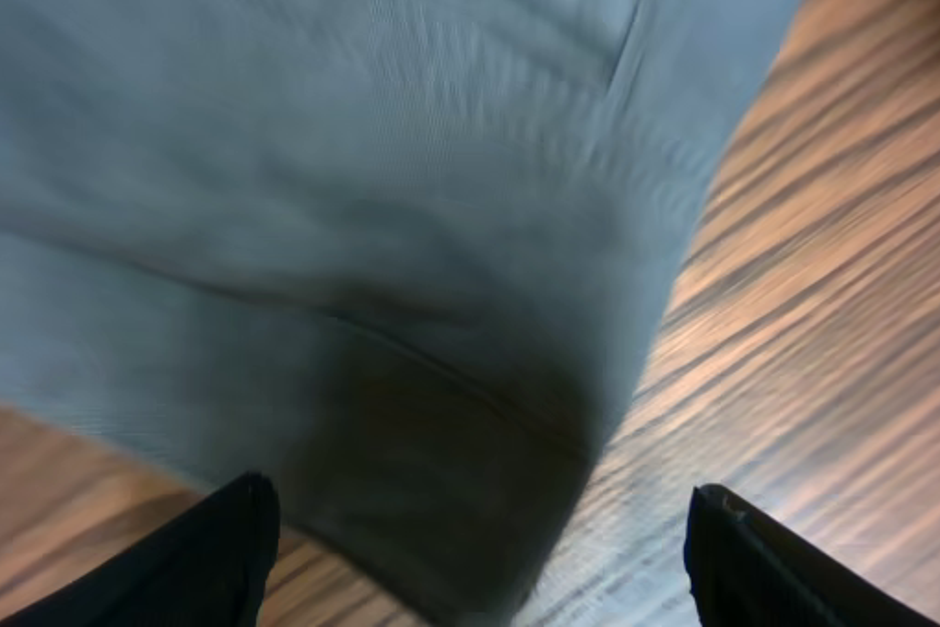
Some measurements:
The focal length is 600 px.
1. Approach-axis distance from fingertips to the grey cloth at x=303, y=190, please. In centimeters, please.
~4.2 cm
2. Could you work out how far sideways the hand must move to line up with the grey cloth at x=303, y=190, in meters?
0.035 m to the left
